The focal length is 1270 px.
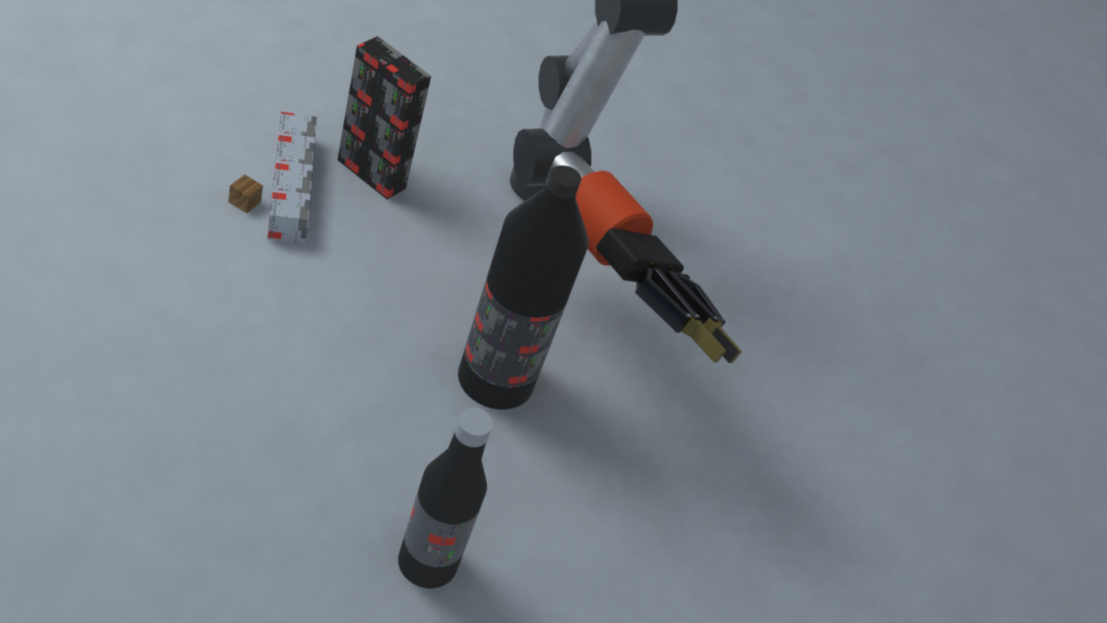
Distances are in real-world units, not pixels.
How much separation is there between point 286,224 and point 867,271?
30.68 inches

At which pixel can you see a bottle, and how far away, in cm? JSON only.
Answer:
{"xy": [447, 505], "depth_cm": 113.6}

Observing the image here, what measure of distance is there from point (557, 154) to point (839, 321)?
0.475 meters

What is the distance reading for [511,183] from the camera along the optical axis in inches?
65.06

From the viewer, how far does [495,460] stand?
53.52 inches

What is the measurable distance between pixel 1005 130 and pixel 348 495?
1305 millimetres

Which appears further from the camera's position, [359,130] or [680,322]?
[359,130]

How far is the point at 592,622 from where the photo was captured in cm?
125.7

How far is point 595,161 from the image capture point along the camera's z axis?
5.711 feet

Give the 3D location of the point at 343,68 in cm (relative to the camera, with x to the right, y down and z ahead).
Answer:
(-28.7, -33.2, 173.9)

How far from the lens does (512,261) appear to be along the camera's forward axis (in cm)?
125.5

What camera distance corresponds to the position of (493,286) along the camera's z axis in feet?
4.255

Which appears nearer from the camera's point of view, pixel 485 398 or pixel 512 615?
pixel 512 615

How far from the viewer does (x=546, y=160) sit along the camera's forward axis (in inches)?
55.28

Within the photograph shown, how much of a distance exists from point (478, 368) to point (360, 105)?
0.379m

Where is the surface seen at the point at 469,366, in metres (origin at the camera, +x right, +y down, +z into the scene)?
(-0.092, 0.060, 1.387)

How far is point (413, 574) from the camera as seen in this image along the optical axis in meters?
1.225
